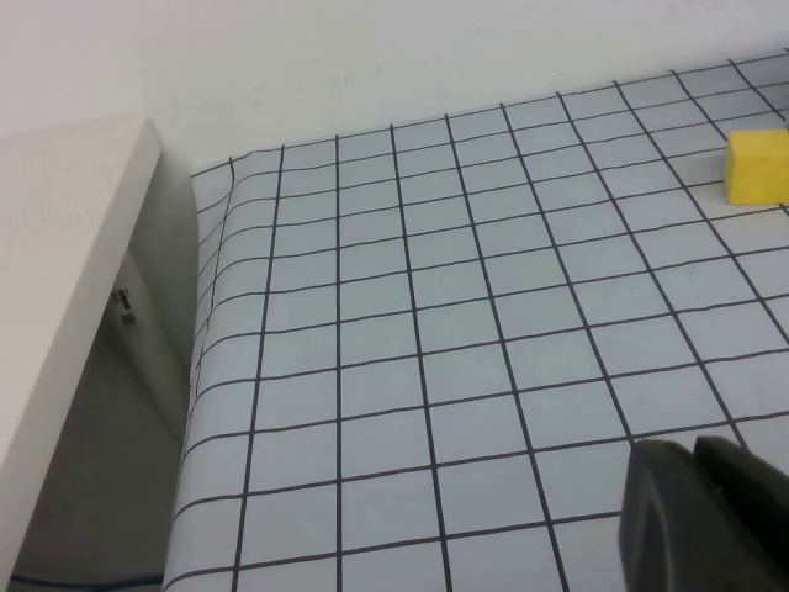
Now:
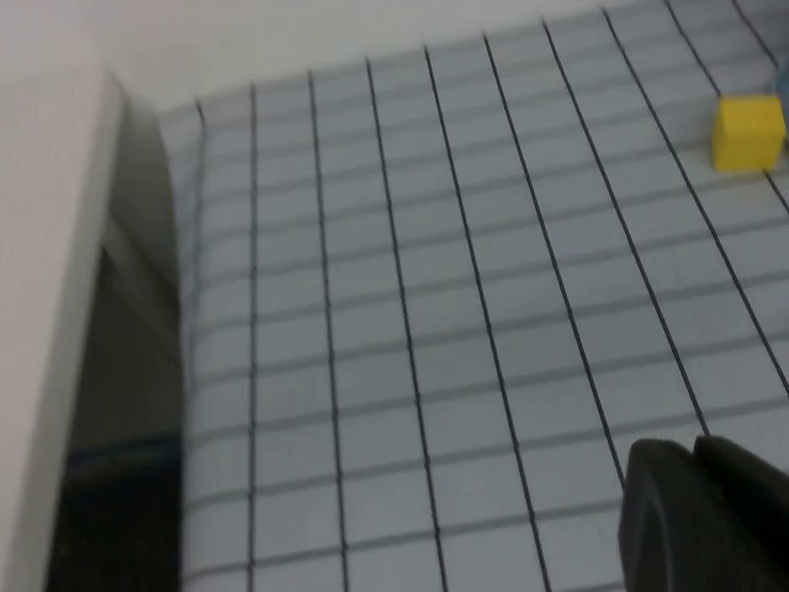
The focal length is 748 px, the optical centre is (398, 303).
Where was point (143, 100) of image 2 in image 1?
[177, 158]
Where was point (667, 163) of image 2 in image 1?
[682, 200]
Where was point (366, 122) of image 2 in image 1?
[387, 173]
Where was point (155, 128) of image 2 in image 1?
[187, 188]
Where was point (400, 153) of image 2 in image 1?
[417, 198]
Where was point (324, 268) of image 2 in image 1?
[338, 285]
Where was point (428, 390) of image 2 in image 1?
[437, 391]
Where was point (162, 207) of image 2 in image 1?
[186, 270]
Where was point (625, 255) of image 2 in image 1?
[641, 273]
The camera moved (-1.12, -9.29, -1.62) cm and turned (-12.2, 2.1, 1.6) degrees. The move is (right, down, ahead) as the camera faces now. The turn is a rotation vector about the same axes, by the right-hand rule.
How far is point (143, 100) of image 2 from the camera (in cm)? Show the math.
Match in image 1: (177, 158)
Lens distortion: small
Without the rotation = (177, 158) rotated by (12.2, -2.1, -1.6) degrees = (124, -13)
Disparity in y = -13 - 100 = -113 px
Pixels from centre = -13 - 303 = -316 px
Depth = (focal length · move down - pixels from centre · move ahead) / disparity = (748 · (-9.29) - (-316) · (-1.62)) / (-113) = (-6948.92 - 511.92) / (-113) = -7460.84 / (-113) = 66.0 cm
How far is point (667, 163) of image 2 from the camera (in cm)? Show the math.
Match in image 1: (682, 200)
Lens distortion: small
Without the rotation = (682, 200) rotated by (12.2, -2.1, -1.6) degrees = (660, 25)
Disparity in y = 25 - 163 = -138 px
Pixels from centre = 25 - 303 = -278 px
Depth = (focal length · move down - pixels from centre · move ahead) / disparity = (748 · (-9.29) - (-278) · (-1.62)) / (-138) = (-6948.92 - 450.36) / (-138) = -7399.28 / (-138) = 53.6 cm
